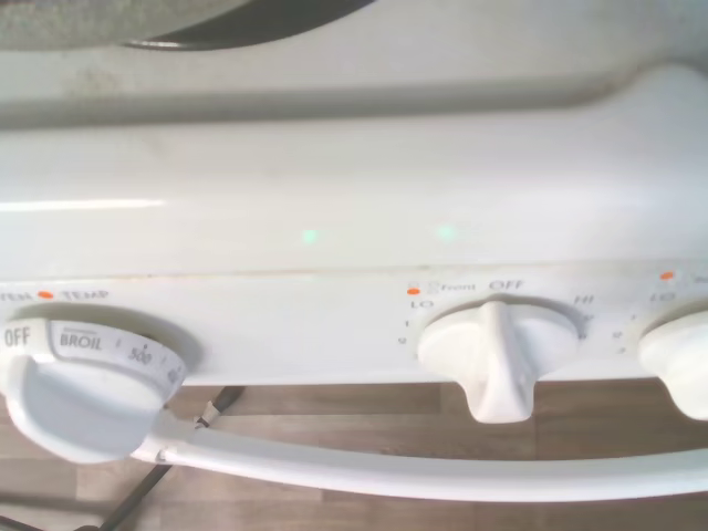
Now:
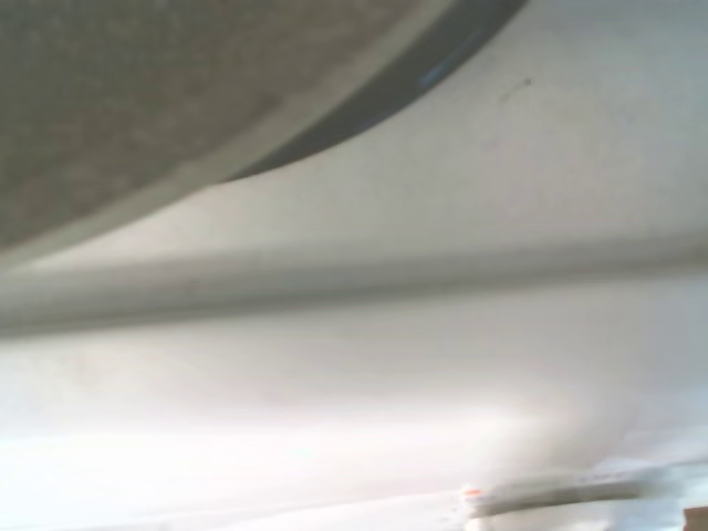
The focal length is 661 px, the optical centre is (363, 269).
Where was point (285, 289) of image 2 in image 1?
[287, 117]
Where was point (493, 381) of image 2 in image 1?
[414, 172]
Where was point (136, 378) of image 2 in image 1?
[188, 155]
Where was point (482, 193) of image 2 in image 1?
[422, 62]
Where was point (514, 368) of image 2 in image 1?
[428, 165]
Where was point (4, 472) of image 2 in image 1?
[100, 215]
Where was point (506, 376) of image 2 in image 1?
[422, 170]
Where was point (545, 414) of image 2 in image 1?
[448, 200]
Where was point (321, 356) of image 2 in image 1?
[304, 149]
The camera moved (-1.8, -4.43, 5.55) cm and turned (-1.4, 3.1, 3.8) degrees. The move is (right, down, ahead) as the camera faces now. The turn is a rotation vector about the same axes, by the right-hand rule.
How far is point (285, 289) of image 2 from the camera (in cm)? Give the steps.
Same point in image 1: (287, 117)
Lens distortion: small
Corrected for the turn = (287, 117) rotated by (1.4, -3.1, -3.8) degrees = (239, 105)
Shift in y = 105 - 289 = -184 px
Pixels from centre = 105 - 269 = -164 px
Depth = (focal length × move down - pixels from centre × move ahead) / shift = (661 × (-4.43) - (-164) × 5.55) / (-184) = (-2928.23 - (-910.2)) / (-184) = -2018.03 / (-184) = 11.0 cm
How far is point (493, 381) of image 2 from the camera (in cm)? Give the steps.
Same point in image 1: (414, 172)
Lens distortion: small
Corrected for the turn = (414, 172) rotated by (1.4, -3.1, -3.8) degrees = (371, 154)
Shift in y = 154 - 381 = -227 px
Pixels from centre = 154 - 269 = -115 px
Depth = (focal length × move down - pixels from centre × move ahead) / shift = (661 × (-4.43) - (-115) × 5.55) / (-227) = (-2928.23 - (-638.25)) / (-227) = -2289.98 / (-227) = 10.1 cm
